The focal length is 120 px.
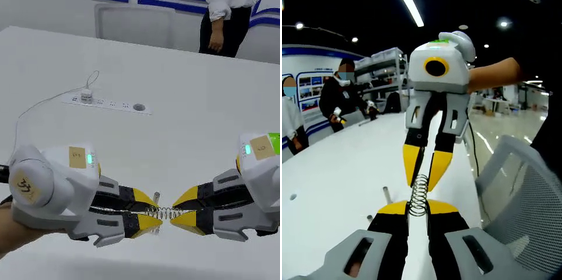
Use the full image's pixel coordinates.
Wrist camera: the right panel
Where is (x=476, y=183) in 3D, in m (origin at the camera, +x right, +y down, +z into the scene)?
(0.170, 0.134, 0.338)

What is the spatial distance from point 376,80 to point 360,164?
216.1 cm

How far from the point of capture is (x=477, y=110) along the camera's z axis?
4.825 meters

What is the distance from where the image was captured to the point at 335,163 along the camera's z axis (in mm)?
470

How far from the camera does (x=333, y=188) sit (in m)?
0.314

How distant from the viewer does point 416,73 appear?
0.437 feet

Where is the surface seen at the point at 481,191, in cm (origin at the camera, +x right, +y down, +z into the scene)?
(17.6, 14.8, 30.7)

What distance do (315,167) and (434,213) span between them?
65.0cm

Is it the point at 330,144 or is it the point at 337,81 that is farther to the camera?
the point at 337,81

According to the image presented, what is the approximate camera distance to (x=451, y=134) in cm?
13.8

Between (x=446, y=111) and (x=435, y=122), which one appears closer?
(x=446, y=111)

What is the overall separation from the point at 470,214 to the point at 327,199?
402 millimetres

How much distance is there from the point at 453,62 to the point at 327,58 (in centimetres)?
297.6

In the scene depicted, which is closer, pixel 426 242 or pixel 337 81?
pixel 426 242

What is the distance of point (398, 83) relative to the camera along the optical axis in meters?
1.899

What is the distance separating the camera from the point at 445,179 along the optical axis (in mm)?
358

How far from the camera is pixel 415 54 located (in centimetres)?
11.1

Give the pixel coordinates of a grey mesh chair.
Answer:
(520, 192)
